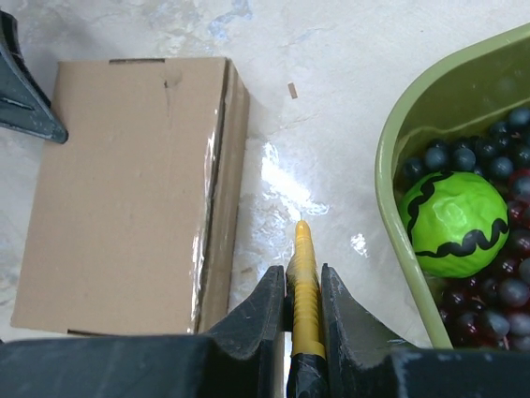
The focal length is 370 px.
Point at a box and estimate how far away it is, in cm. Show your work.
Pixel: (132, 234)
Edges: (38, 184), (237, 205)
Apparent size = √((237 − 38)² + (205 − 184)²) = 200 px
Actual size ≈ 19.0 cm
Depth = focal length × actual size / apparent size = 370 × 19.0 / 200 = 35.1 cm
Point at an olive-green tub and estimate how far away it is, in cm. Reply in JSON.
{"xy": [529, 66], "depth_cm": 23.5}
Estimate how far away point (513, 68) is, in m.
0.229
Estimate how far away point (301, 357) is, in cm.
9.5
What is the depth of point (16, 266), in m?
0.412
